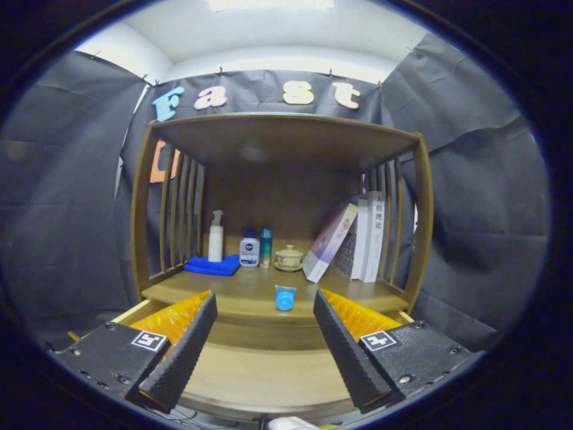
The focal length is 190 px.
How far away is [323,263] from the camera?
17.13 inches

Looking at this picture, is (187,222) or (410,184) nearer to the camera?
(187,222)

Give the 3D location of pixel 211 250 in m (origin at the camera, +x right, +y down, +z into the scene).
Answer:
(-0.227, 0.125, 0.547)

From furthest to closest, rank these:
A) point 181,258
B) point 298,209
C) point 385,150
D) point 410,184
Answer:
point 410,184 → point 298,209 → point 181,258 → point 385,150

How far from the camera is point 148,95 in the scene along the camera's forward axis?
0.94 metres

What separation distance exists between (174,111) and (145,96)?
47.8 cm

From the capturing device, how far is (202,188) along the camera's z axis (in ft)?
1.86

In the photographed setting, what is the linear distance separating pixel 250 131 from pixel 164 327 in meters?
0.39

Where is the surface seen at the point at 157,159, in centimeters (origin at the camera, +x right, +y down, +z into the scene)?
(-74.5, -37.9, 89.3)

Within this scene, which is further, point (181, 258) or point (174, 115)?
point (174, 115)

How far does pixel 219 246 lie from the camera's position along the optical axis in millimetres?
553

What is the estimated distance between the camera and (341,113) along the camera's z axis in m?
1.06

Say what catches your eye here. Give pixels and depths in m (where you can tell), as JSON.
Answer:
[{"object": "small blue cup", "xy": [285, 297], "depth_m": 0.291}, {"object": "open drawer", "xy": [263, 373]}, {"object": "countertop", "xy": [251, 292], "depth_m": 0.360}]

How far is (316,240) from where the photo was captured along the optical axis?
1.928 feet

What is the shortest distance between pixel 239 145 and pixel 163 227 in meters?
0.28

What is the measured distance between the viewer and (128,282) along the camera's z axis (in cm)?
90.9

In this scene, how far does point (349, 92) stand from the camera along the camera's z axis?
105.8cm
